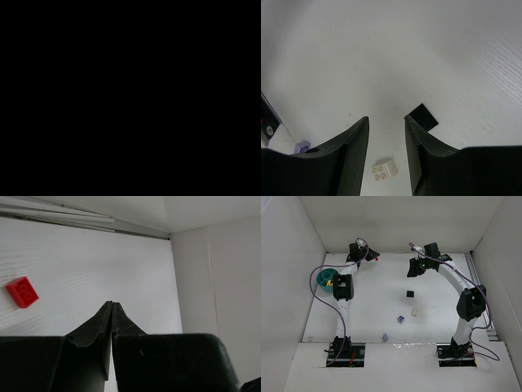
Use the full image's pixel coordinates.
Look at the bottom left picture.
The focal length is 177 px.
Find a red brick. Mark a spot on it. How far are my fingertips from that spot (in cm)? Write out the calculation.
Where the fingertips would meet: at (111, 305), depth ≈ 14.9 cm
Red brick: at (22, 292), depth ≈ 15.7 cm
Forward = object depth − fingertip depth = 15.7 − 14.9 = 0.8 cm
Right of the fingertips ≈ -8.0 cm
Down from the fingertips ≈ -1.1 cm
Distance = √(forward² + right² + down²) = √(0.8² + (-8.0)² + (-1.1)²) = 8.1 cm
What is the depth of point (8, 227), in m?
0.156
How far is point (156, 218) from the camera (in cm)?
45.3
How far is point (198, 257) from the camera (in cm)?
77.5
